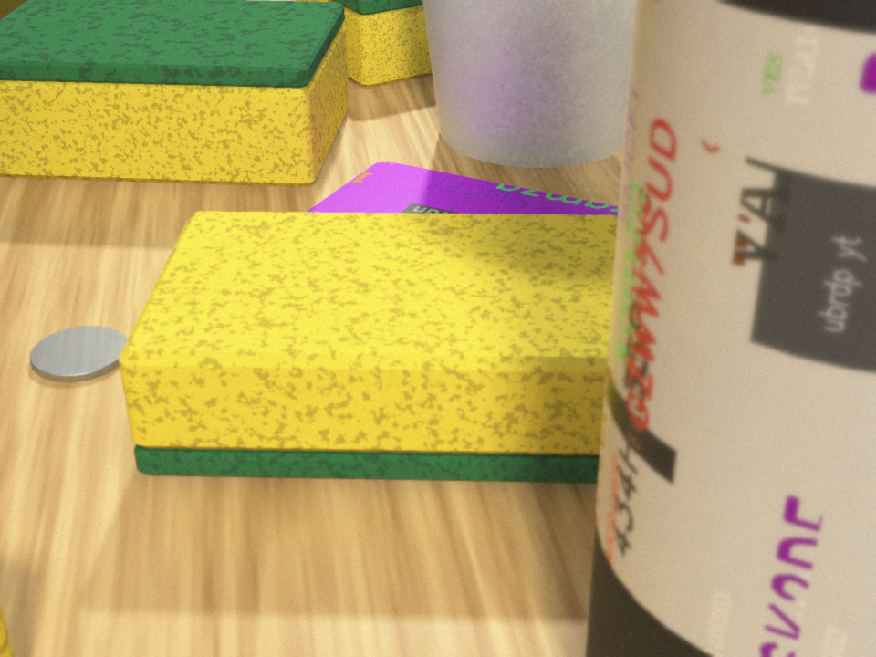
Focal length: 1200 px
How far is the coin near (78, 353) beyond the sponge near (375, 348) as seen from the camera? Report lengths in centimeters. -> Around 4.9 centimeters, I think.
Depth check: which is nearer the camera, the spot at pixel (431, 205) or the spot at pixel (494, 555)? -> That's the spot at pixel (494, 555).
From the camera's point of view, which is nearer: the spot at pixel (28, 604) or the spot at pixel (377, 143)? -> That would be the spot at pixel (28, 604).
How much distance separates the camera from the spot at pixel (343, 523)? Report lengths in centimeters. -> I'd say 22.5 centimeters.
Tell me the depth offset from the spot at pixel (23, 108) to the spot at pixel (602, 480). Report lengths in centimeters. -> My estimate is -19.5 centimeters.
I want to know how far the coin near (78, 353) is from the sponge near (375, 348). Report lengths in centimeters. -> Close to 8.6 centimeters.
